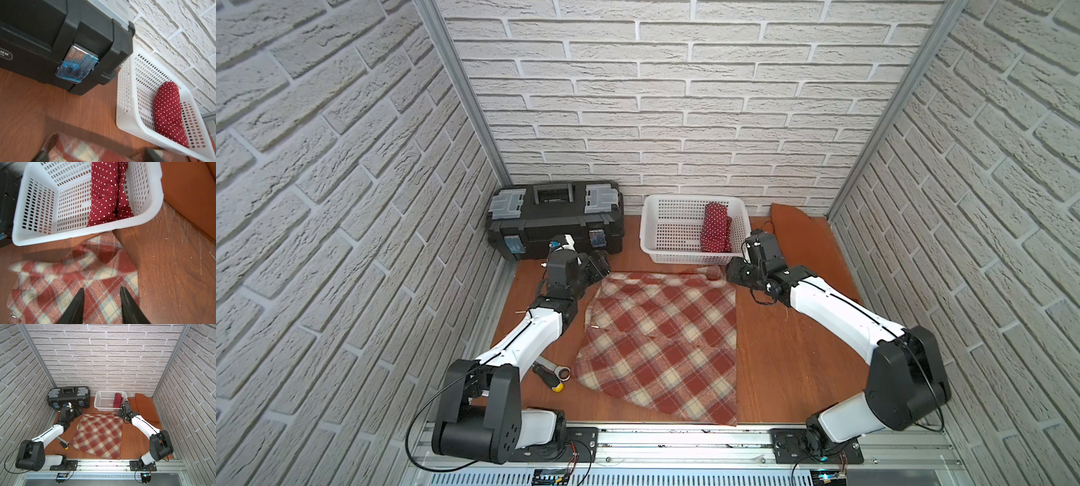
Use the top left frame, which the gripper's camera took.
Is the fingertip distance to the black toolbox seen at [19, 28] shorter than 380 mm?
yes
